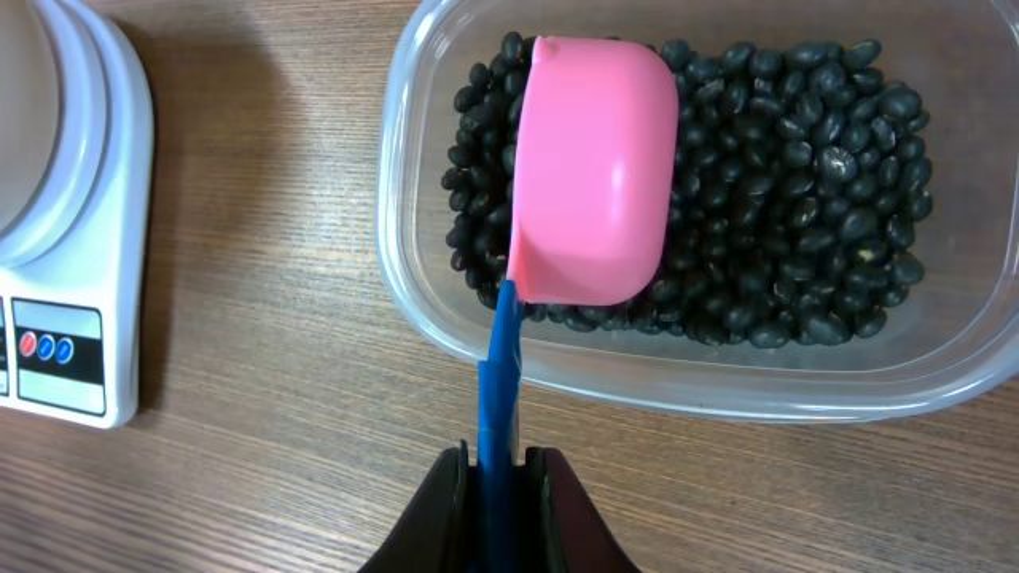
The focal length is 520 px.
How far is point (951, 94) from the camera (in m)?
0.17
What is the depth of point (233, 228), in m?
0.25
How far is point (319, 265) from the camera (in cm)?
23.8
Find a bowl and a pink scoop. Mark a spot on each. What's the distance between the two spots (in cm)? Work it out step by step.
Bowl: at (943, 355), depth ≈ 11.2 cm
Pink scoop: at (599, 120), depth ≈ 12.1 cm
Offset across the image ≈ 9.1 cm
Depth offset = 12.1 − 11.2 = 0.9 cm
Total distance = √(offset across the image² + depth offset²) = √(9.1² + 0.9²) = 9.1 cm
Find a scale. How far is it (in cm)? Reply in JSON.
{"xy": [72, 233], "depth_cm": 25.1}
